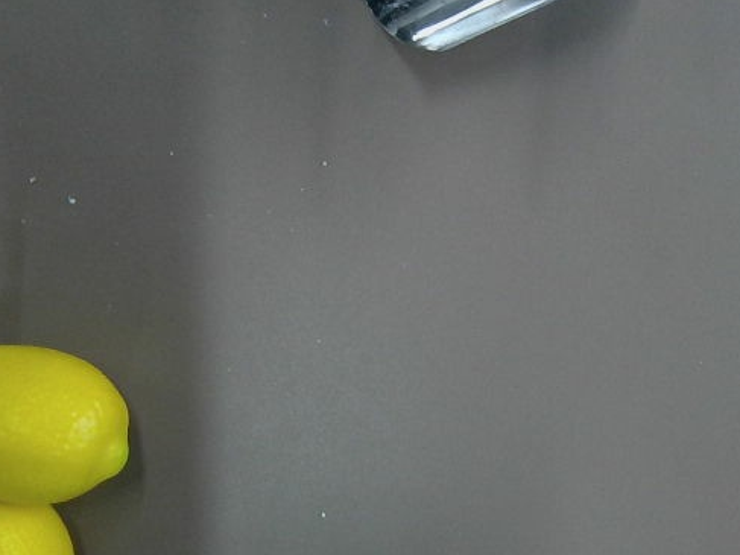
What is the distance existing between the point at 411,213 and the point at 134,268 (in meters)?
0.136

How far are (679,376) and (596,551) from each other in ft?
0.354

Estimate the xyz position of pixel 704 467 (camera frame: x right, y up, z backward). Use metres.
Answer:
(0.182, -0.103, -0.374)

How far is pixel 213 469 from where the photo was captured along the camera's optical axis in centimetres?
36.6

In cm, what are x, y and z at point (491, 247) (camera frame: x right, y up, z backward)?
(6.0, 1.5, -34.7)

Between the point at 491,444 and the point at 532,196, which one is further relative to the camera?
the point at 491,444

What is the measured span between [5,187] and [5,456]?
12.4 cm

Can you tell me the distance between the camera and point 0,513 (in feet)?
1.046

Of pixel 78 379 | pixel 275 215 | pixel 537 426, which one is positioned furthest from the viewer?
pixel 537 426

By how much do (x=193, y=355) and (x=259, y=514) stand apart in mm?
93

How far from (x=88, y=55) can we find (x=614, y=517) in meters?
0.353

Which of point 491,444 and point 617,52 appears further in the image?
point 491,444

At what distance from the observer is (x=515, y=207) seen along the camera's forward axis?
343 mm

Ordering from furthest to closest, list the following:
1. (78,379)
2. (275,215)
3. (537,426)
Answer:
(537,426) > (275,215) > (78,379)

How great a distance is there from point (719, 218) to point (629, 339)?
0.075 metres

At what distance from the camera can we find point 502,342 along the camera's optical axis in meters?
0.357

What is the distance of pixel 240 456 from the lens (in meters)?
0.365

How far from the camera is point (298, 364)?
356 millimetres

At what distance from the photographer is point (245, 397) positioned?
0.359 m

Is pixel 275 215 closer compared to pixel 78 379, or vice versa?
pixel 78 379

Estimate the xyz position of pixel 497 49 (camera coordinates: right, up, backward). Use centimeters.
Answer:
(6.0, 10.7, -32.9)

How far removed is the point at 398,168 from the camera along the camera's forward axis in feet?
1.109

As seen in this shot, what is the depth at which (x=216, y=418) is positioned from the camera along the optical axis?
0.361 m
